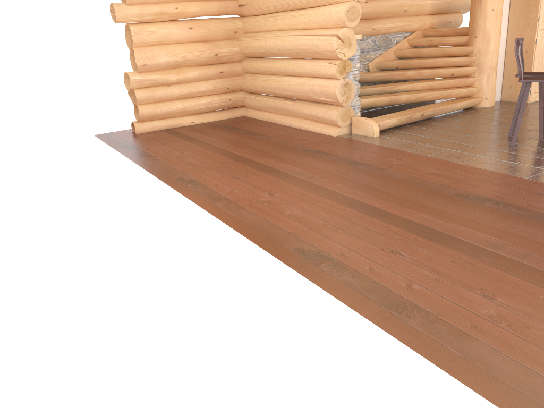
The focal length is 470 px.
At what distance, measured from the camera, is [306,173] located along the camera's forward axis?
5.77 m

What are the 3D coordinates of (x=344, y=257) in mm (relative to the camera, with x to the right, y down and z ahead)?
(556, 413, 3612)

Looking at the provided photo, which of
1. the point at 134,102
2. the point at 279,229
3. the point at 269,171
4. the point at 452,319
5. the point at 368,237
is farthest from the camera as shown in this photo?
the point at 134,102

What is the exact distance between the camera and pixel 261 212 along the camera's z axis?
4635 millimetres

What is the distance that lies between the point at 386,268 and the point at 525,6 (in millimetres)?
7634

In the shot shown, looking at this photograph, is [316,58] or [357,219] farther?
[316,58]

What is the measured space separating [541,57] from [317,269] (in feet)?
25.9

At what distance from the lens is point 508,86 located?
9279 mm

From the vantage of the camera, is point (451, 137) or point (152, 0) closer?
point (451, 137)

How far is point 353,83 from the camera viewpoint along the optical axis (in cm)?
753

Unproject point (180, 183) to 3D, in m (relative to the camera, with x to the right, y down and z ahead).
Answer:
(-1.12, -0.26, 5.78)

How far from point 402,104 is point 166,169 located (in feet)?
18.5

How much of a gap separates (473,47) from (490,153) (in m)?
3.65

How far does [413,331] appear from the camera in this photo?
2.70 m

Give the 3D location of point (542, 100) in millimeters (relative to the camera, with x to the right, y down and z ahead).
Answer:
(3642, -1393, 6352)

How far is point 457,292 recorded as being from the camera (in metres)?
3.04

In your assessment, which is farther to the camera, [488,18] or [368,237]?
[488,18]

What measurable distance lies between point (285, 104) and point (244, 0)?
7.48ft

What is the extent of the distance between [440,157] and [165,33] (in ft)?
18.3

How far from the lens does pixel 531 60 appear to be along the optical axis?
8768mm

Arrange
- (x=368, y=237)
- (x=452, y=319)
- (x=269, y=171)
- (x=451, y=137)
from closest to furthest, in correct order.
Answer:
(x=452, y=319) < (x=368, y=237) < (x=269, y=171) < (x=451, y=137)

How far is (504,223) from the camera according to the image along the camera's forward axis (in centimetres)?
399

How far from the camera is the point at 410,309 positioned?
114 inches
